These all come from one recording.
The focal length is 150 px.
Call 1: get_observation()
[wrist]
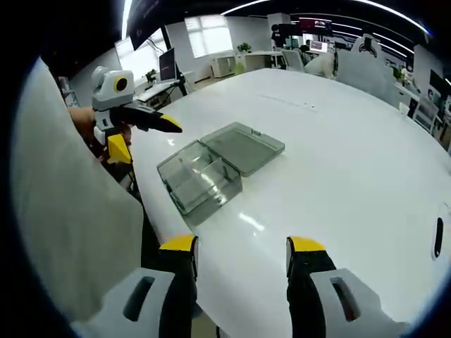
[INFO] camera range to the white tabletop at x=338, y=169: 0.264 m.
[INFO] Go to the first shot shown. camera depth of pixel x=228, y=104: 0.570 m.
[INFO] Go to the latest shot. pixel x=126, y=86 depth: 0.164 m.
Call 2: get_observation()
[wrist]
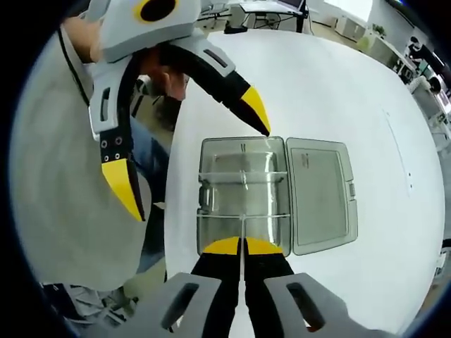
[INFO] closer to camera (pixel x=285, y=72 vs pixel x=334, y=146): Pixel x=334, y=146.
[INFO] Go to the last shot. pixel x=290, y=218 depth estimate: 0.168 m.
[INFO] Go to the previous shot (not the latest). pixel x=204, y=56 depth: 3.487 m.
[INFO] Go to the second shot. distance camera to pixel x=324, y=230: 0.179 m.
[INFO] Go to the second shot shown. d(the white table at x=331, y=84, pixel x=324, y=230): 0.361 m.
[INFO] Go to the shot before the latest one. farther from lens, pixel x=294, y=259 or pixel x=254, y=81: Pixel x=254, y=81.
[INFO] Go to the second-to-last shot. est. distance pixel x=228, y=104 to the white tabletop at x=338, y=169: 0.484 m.
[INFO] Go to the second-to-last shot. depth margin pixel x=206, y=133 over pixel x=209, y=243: 0.220 m.
